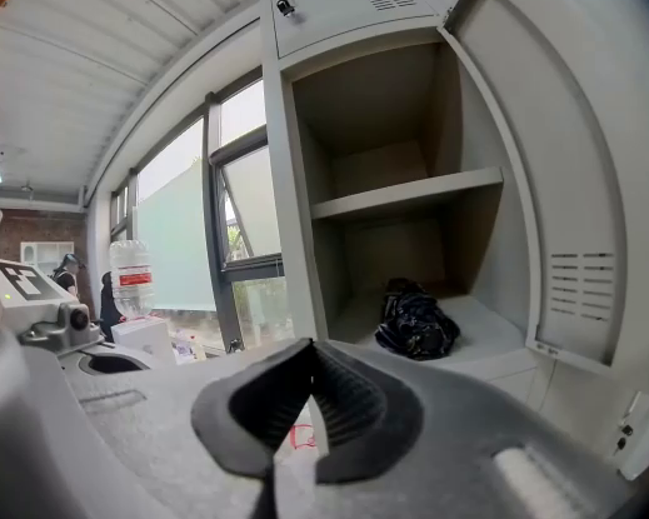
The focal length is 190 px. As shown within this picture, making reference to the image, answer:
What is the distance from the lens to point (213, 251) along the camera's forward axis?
45.54 inches

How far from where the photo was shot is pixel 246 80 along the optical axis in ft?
3.606

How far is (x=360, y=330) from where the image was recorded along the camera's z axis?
0.311 metres

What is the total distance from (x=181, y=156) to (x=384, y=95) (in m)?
1.969

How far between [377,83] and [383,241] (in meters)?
0.427

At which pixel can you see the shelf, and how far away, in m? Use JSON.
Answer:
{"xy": [405, 195], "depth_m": 0.228}

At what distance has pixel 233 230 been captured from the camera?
1.270 meters

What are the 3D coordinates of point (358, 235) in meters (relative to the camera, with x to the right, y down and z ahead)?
(0.110, -0.077, 0.609)

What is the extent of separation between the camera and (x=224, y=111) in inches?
48.63

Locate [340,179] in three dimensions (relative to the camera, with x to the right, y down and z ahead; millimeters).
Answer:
(57, -268, 604)

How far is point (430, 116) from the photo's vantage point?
357 mm

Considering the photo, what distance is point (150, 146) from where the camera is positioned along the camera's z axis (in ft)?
4.939

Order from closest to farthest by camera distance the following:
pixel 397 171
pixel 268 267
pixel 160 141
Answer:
pixel 397 171
pixel 268 267
pixel 160 141

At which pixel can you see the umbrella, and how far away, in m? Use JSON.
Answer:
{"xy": [418, 320], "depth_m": 0.203}

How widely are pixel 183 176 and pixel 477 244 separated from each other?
2056mm

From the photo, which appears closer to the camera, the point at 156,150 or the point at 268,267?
the point at 268,267

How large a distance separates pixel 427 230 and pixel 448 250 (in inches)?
3.73

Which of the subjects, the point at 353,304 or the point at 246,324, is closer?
the point at 353,304

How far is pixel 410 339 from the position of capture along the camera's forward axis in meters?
0.197
